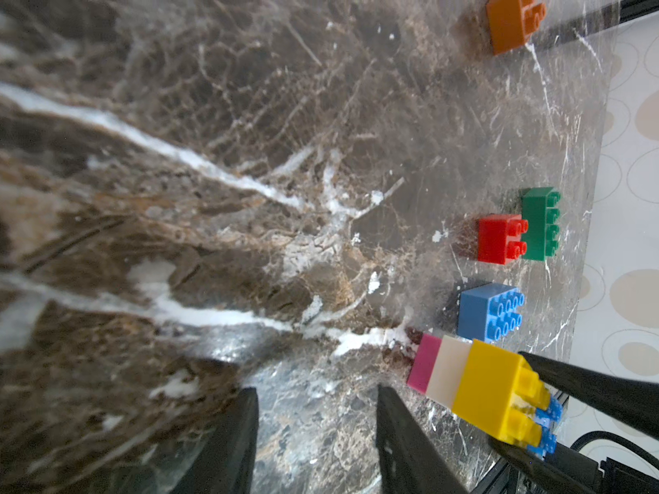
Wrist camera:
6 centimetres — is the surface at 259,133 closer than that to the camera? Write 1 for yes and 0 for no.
0
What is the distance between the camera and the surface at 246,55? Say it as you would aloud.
nine centimetres
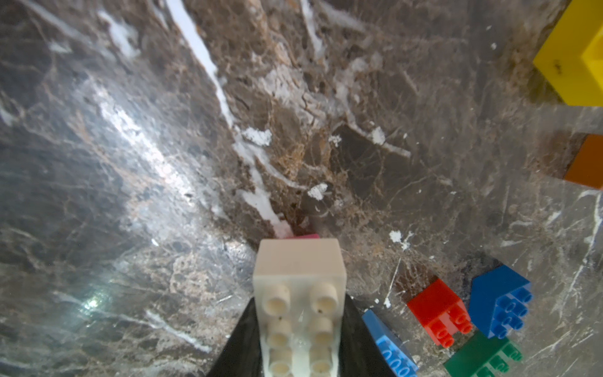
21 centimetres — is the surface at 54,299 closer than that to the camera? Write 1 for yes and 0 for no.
1
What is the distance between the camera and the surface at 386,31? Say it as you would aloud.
nine centimetres
